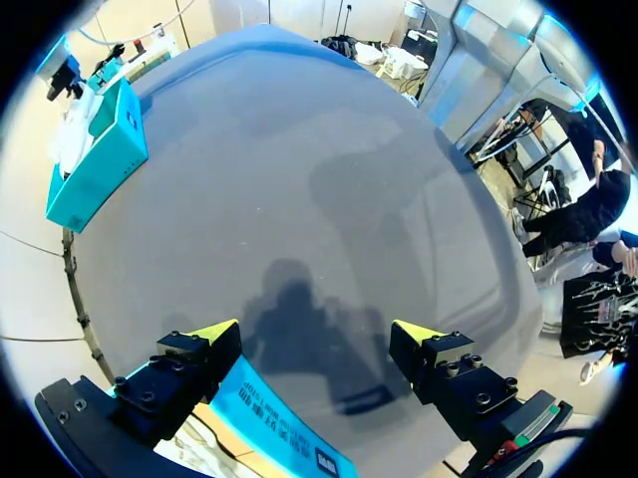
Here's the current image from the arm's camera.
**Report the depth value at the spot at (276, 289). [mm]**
302

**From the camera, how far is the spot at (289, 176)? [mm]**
348

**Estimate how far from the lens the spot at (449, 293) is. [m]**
0.323

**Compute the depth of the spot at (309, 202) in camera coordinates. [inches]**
13.4

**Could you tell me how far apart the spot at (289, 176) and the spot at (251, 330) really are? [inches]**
10.1

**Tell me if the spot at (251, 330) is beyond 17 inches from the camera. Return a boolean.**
false

